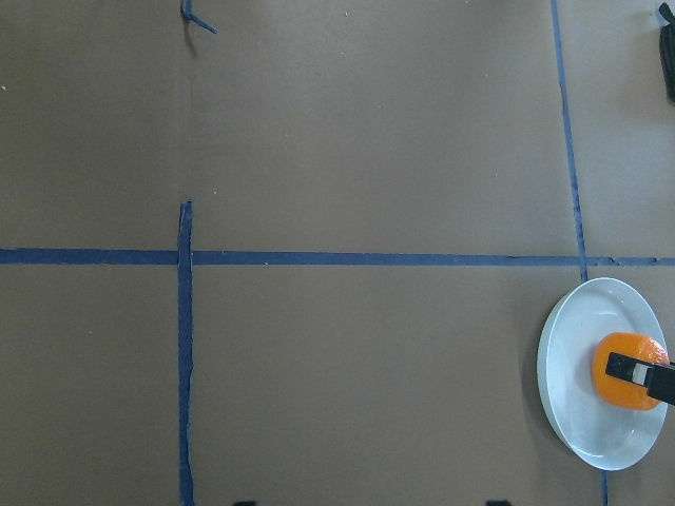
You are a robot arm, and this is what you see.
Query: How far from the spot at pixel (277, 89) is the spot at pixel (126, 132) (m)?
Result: As the crow flies, the spot at pixel (126, 132) to the spot at pixel (277, 89) is 0.118 m.
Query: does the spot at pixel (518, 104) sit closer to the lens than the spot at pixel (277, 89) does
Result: no
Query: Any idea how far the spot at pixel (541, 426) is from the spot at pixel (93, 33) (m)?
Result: A string stretched from the spot at pixel (541, 426) to the spot at pixel (93, 33) would measure 0.484 m.
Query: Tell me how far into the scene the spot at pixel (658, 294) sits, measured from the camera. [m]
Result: The range from the camera to the spot at pixel (658, 294) is 0.560 m.
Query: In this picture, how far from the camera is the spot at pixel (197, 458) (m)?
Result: The depth of the spot at pixel (197, 458) is 0.319 m.
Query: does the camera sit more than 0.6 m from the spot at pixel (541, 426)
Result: no
